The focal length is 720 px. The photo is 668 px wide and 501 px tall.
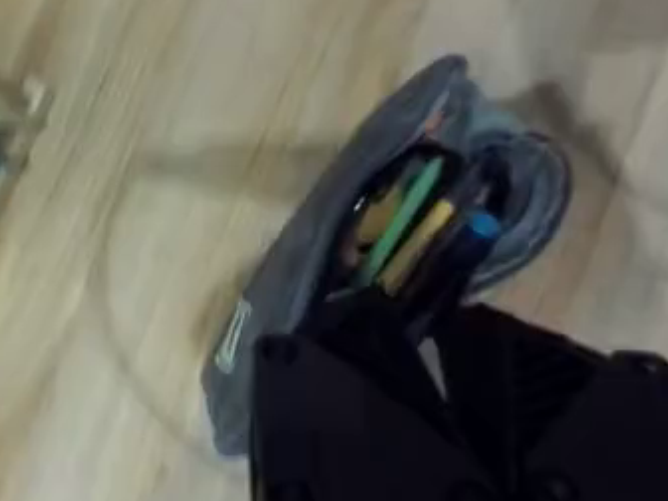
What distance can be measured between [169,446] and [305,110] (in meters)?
0.217

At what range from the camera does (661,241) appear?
1.431 ft

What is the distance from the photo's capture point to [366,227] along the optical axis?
39.7 centimetres

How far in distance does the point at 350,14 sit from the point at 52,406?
29.8 cm

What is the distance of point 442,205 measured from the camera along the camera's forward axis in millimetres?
397

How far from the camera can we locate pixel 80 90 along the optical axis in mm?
431

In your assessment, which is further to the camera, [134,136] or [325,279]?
[134,136]

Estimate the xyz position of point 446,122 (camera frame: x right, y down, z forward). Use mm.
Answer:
(62, -72, 419)

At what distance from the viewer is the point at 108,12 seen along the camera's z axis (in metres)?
0.433

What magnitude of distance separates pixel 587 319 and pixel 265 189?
0.198m

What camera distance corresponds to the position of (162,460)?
0.426 m

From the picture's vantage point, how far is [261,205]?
43.2 cm

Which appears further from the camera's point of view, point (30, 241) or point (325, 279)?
point (30, 241)

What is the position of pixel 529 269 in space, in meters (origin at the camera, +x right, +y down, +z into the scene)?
(0.111, 0.011, 0.434)

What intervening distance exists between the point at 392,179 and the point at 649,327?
17.1 centimetres

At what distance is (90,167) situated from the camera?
0.430 metres

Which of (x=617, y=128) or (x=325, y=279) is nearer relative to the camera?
(x=325, y=279)

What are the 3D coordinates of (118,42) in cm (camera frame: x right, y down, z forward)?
(-13.2, -12.8, 43.3)

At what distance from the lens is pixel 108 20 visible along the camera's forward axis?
0.433 meters

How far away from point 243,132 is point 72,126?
107 mm

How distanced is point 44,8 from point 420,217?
26.3 cm
